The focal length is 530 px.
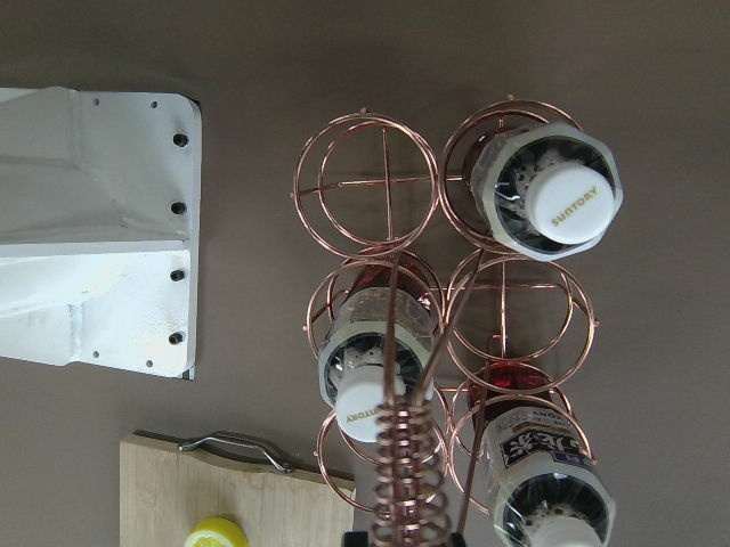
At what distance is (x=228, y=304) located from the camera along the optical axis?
1.624 ft

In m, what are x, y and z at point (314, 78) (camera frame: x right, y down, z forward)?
(-0.043, -0.167, 0.447)

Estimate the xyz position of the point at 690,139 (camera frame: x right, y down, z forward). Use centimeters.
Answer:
(23.9, -10.1, 38.9)

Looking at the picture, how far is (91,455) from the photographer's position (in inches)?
21.93

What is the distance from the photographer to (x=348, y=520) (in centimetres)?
47.9

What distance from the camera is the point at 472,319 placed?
0.444m

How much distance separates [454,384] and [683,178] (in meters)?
0.239

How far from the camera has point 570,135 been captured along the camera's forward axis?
0.859 ft

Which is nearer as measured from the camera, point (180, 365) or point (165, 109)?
point (165, 109)

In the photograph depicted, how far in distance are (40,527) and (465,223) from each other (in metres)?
0.573

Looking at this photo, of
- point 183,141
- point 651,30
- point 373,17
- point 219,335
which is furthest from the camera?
point 219,335

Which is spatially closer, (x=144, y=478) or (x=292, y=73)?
(x=292, y=73)

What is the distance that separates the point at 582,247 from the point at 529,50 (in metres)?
0.216

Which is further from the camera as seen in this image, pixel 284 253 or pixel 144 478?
pixel 144 478

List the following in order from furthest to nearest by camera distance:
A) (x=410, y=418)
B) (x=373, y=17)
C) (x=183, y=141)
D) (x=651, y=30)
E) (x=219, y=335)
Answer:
(x=219, y=335) > (x=183, y=141) > (x=373, y=17) > (x=651, y=30) > (x=410, y=418)

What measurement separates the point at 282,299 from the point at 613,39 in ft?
1.106

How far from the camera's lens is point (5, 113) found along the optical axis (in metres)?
0.435

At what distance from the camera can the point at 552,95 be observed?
0.407m

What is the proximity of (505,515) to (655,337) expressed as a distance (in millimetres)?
208

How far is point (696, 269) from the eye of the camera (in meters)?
0.401

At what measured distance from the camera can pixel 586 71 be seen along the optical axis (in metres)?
0.399

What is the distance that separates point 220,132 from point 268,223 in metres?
0.091

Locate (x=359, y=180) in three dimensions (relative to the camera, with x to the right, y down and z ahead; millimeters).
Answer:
(-5, -82, 450)
